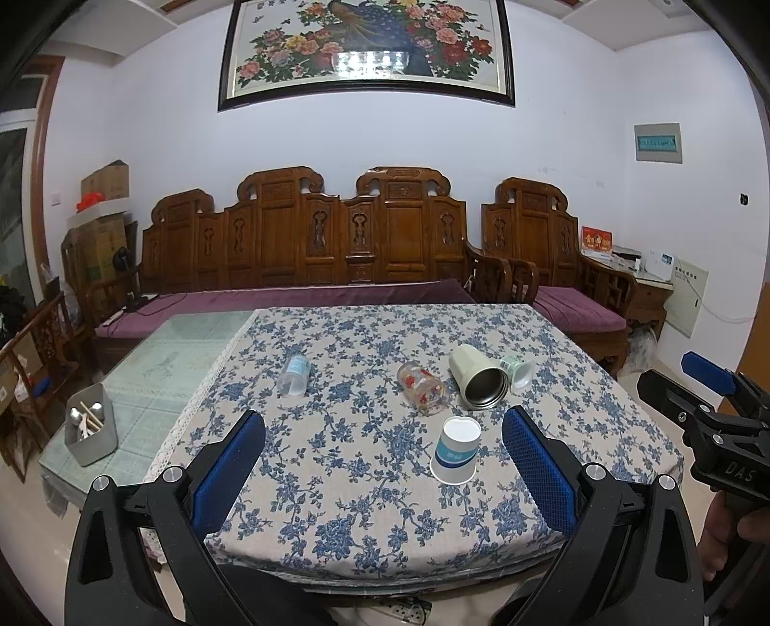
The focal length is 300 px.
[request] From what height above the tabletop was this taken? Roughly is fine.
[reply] ~366 mm
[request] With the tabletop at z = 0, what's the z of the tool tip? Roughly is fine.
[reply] ~278 mm
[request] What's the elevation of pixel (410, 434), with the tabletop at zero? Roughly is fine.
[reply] ~0 mm
